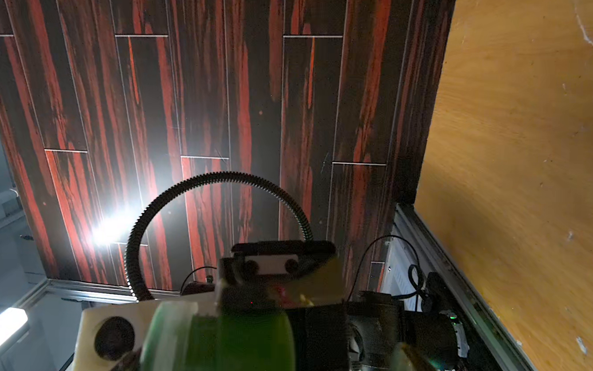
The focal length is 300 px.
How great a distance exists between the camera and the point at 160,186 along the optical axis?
2.273 ft

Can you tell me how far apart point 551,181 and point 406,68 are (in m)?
0.370

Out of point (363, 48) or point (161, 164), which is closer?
point (363, 48)

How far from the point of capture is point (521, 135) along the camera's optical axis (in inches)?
12.74

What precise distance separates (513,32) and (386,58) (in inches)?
10.32

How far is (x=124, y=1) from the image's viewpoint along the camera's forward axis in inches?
22.06

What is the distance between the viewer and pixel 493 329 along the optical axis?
13.41 inches

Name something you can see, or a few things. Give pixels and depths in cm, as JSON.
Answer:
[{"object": "lid", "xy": [162, 361], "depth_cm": 7.2}]

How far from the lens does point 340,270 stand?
0.142m

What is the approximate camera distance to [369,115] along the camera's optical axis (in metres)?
0.626

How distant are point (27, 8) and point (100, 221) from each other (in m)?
0.465

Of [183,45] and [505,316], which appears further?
[183,45]

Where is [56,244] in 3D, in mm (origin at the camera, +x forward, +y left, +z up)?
(765, 684, -156)

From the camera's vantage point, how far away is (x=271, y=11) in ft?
1.858

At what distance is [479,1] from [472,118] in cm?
13.8

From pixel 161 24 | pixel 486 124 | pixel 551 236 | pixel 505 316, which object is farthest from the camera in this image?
pixel 161 24

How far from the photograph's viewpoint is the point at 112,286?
0.807 metres

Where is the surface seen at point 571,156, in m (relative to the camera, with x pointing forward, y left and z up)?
(0.266, -0.217, 0.021)
